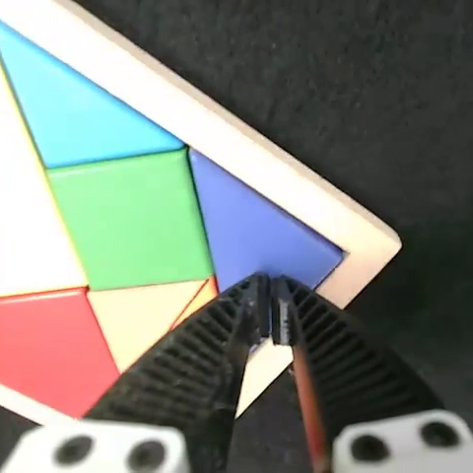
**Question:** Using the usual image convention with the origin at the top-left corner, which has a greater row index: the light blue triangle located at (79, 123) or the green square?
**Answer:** The green square

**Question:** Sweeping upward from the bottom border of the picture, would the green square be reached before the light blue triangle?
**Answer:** Yes

